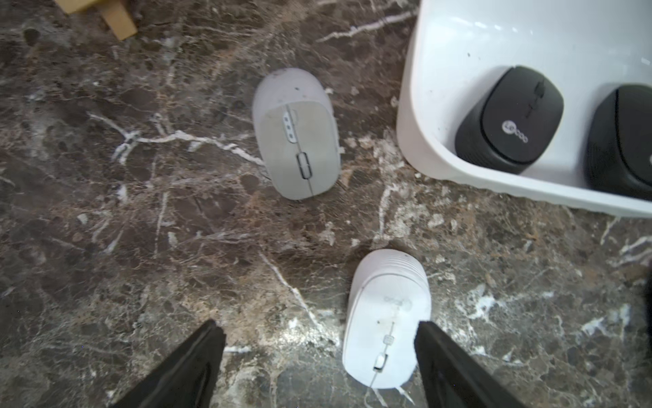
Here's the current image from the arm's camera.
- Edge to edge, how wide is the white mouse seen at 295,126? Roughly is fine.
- About 0.06 m.
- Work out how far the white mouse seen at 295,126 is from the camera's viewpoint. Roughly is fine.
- About 0.17 m.
